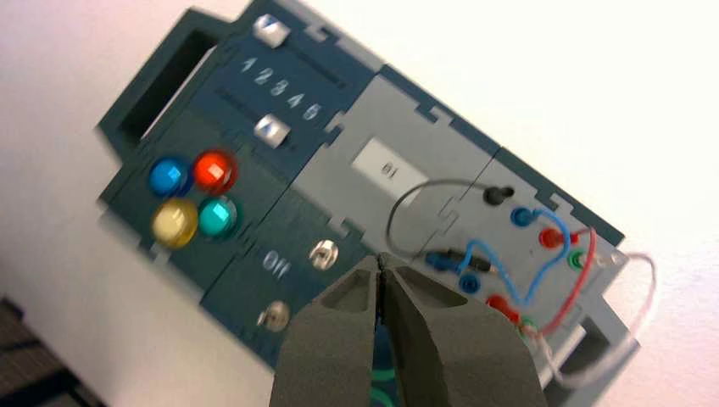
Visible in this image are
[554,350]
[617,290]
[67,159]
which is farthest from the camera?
[67,159]

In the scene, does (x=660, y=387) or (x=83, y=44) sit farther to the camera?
(x=83, y=44)

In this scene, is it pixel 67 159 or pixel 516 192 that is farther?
pixel 67 159

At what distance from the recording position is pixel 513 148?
28.4 centimetres

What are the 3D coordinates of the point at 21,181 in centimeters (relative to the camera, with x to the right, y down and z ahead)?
(-34.2, -2.1, 36.4)

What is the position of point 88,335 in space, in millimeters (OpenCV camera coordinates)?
(-265, 132, 352)

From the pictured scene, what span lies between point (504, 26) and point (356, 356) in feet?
0.996

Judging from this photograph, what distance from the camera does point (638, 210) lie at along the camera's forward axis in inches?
10.90

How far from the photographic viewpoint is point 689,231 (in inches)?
10.81

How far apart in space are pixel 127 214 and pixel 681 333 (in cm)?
42.7

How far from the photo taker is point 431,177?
0.248m

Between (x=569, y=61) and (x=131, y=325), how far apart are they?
45.7 centimetres

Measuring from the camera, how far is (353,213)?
250 millimetres

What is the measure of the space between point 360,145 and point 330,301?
0.572 feet

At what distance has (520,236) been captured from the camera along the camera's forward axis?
0.240 meters

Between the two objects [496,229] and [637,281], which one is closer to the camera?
[496,229]

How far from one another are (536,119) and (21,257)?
1.648 feet

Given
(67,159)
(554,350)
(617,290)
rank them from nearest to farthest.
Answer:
(554,350), (617,290), (67,159)

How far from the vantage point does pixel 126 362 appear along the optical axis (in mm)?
347

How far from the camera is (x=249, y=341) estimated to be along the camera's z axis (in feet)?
0.821

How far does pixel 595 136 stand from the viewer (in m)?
0.281

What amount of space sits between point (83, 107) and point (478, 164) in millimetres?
383

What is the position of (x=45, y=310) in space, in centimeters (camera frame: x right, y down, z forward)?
(-31.2, 10.9, 35.7)
